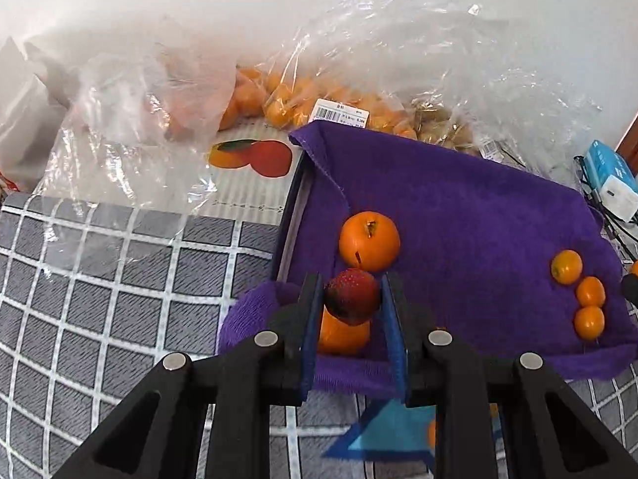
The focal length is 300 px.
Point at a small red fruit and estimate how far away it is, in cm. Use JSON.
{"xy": [351, 298], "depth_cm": 10.9}
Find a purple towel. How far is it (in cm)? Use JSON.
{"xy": [483, 229], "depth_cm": 26.6}
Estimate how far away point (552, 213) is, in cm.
29.9
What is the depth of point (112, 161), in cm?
19.0
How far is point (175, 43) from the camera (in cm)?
30.7
